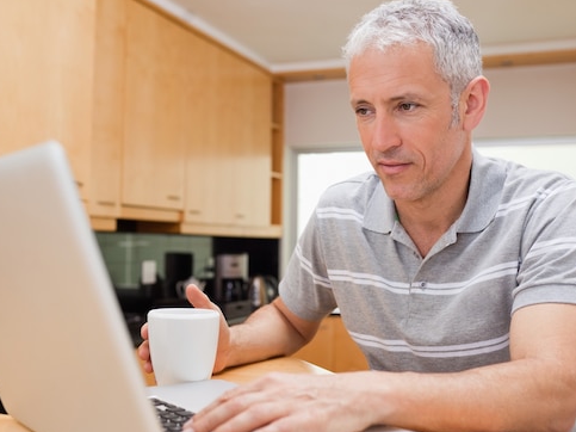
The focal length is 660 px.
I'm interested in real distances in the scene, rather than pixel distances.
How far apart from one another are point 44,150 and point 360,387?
1.34ft

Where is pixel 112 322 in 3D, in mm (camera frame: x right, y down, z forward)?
(-118, 72, 446)

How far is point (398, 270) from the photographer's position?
4.16ft

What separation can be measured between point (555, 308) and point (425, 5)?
1.87ft

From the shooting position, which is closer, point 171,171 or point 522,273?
point 522,273

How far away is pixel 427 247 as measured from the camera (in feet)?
4.17

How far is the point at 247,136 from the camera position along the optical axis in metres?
4.53

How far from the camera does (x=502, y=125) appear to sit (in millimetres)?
4572

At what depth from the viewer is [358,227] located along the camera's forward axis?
136cm

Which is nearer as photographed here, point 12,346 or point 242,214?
point 12,346

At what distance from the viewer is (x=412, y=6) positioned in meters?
1.17

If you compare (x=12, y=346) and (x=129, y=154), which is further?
(x=129, y=154)

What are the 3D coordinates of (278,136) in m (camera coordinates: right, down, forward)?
(-0.07, -0.61, 5.14)

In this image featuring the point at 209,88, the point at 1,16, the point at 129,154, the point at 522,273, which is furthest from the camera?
the point at 209,88

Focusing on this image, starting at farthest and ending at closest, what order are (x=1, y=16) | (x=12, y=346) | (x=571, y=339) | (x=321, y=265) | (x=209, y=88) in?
(x=209, y=88) > (x=1, y=16) > (x=321, y=265) > (x=571, y=339) > (x=12, y=346)

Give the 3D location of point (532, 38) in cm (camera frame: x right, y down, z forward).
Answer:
(153, -110, 419)

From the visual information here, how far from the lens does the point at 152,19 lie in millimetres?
3477

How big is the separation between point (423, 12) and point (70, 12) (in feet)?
5.81

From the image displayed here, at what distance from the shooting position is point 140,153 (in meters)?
3.35

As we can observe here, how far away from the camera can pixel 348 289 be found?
4.42 feet

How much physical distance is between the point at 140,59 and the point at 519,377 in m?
2.94

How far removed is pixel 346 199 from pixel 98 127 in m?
1.94

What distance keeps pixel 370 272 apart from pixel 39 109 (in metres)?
1.55
